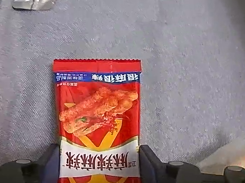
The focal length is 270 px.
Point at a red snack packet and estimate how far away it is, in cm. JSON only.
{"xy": [99, 134], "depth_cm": 15.2}
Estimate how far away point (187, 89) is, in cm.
20.7
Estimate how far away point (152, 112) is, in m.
0.192
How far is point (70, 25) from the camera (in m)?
0.235
